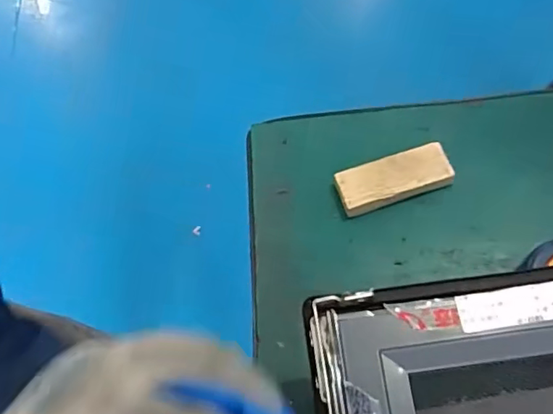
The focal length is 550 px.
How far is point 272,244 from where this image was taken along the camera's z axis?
46.4 centimetres

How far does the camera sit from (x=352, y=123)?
0.49 m

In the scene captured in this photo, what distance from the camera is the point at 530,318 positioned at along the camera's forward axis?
0.27 m

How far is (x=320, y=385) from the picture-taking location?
0.28m

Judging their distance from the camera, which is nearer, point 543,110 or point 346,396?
point 346,396

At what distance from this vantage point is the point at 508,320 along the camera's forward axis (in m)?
0.27

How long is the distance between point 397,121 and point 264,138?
0.12 m

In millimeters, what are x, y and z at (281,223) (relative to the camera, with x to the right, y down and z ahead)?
(4, 14, 469)

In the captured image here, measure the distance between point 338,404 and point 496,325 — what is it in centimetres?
8.9

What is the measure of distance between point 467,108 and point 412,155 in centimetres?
8.5

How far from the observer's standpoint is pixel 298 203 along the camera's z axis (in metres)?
0.47

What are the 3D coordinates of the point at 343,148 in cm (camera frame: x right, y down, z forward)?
(6.0, -5.3, 49.0)

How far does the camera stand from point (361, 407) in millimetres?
263

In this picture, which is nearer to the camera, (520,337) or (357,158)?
(520,337)

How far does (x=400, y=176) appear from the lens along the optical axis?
0.45 meters

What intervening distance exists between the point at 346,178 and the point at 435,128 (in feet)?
0.34

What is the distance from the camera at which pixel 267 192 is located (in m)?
0.48

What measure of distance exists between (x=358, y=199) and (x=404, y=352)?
0.19 metres

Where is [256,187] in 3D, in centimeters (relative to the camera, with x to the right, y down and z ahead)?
(-1.7, -1.7, 47.9)
